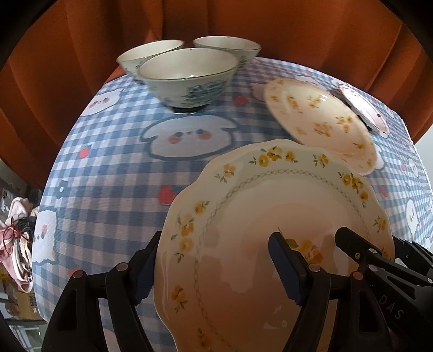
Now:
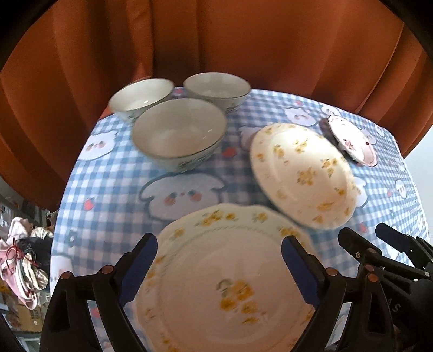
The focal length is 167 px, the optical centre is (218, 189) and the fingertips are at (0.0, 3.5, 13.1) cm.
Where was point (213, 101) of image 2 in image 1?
[224, 50]
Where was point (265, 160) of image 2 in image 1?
[279, 101]
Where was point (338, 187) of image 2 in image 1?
[356, 142]
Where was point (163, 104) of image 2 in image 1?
[172, 52]
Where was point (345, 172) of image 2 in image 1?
[361, 129]
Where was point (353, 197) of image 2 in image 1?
[373, 152]
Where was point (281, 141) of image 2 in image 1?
[294, 94]
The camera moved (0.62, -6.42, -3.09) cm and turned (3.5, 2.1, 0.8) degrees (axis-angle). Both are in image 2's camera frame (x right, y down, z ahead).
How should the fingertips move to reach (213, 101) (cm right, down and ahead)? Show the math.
Same point in image 1: (224, 50)
Lens distortion: too large to triangulate
Estimated depth ≈ 24.4 cm
Right of the camera ≈ -0.7 cm
Down from the camera ≈ -14.3 cm
From the fingertips = (right, down, depth) - fingertips = (-0.7, -14.3, 24.4) - (0.0, 3.5, 13.1) = (-0.7, -17.8, 11.3) cm
If I closed now, would that point be between the fingertips? no
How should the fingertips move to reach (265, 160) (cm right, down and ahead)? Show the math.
Same point in image 1: (279, 101)
Lens distortion: too large to triangulate
Estimated depth ≈ 22.9 cm
Right of the camera ≈ 6.7 cm
Down from the camera ≈ -4.2 cm
From the fingertips = (right, down, depth) - fingertips = (6.7, -4.2, 22.9) - (0.0, 3.5, 13.1) = (6.7, -7.7, 9.8) cm
If I closed now, would that point be between the fingertips? no
